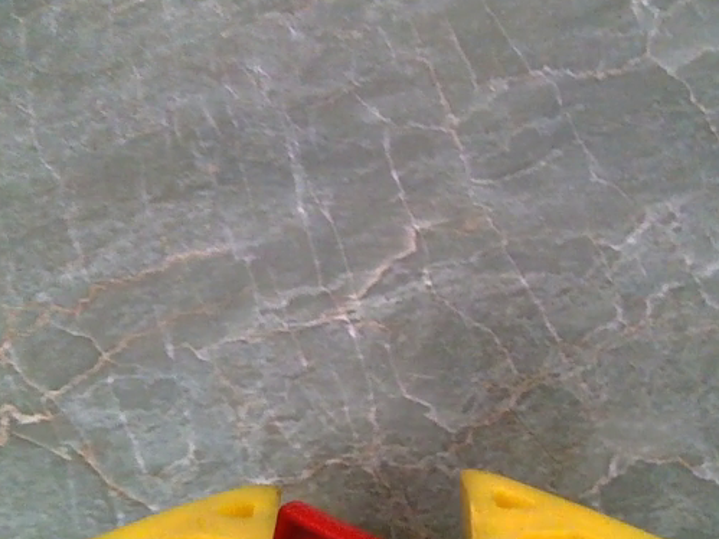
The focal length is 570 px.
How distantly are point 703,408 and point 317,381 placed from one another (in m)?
0.074

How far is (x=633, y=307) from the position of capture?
105 millimetres

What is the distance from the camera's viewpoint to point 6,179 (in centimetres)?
14.4

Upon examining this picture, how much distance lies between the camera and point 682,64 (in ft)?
0.358

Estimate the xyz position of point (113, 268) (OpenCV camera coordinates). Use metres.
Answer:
(-0.058, 0.000, 0.133)

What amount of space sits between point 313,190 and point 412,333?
0.124ft

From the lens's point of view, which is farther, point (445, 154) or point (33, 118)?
point (33, 118)

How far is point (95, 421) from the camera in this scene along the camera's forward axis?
0.129m

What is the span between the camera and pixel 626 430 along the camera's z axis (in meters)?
0.102

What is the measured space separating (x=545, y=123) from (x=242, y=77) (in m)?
0.068

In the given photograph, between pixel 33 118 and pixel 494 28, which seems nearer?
pixel 494 28

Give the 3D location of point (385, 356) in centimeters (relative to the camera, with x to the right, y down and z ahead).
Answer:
(0.5, 1.8, 11.5)

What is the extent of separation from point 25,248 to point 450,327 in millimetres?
105

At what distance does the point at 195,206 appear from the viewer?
130mm

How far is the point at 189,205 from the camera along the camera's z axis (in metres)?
0.130

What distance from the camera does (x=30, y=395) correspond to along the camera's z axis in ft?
0.438

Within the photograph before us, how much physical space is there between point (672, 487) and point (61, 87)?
0.163 m

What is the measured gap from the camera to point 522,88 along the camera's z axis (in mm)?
116

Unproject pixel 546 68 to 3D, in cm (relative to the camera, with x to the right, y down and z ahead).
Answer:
(3.8, -4.1, 11.5)

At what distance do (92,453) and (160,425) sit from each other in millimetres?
18

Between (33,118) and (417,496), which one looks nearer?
(417,496)
